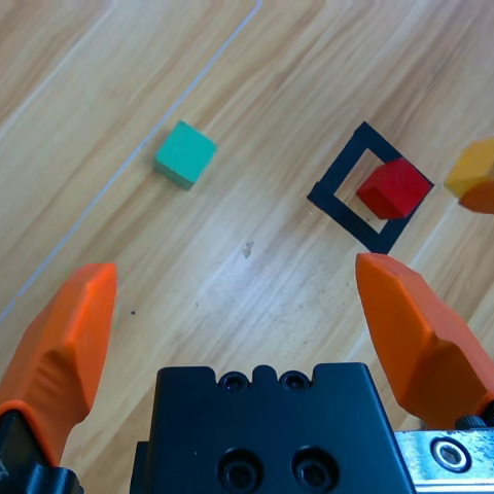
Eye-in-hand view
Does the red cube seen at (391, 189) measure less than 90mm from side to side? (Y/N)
Y
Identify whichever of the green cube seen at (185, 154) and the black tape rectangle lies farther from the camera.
black tape rectangle
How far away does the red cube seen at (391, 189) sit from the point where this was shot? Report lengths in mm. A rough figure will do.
371
